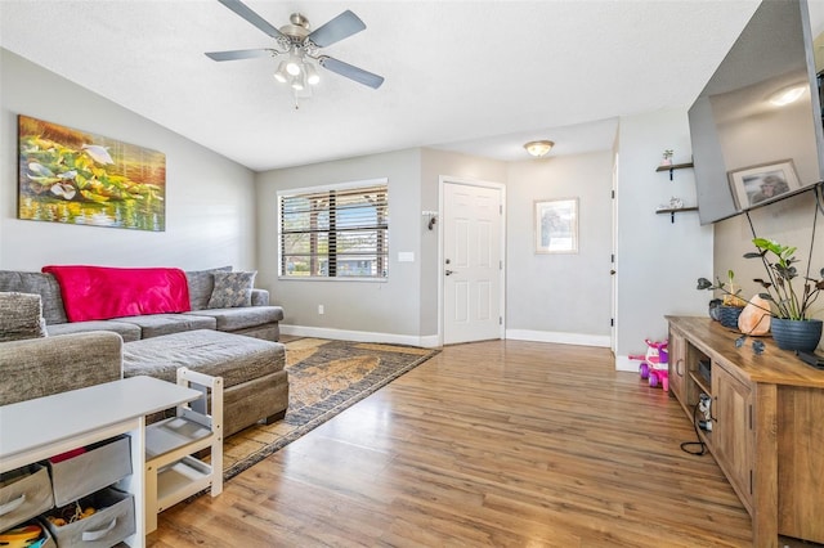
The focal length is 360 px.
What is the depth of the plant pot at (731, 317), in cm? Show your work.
Opposite edges: (716, 311), (742, 311)
Real size ≈ 15.7 cm
Size in the image = 742 - 716 = 26 px
Distance = focal length * real size / size in the image = 360 * 15.7 / 26 = 217.4 cm
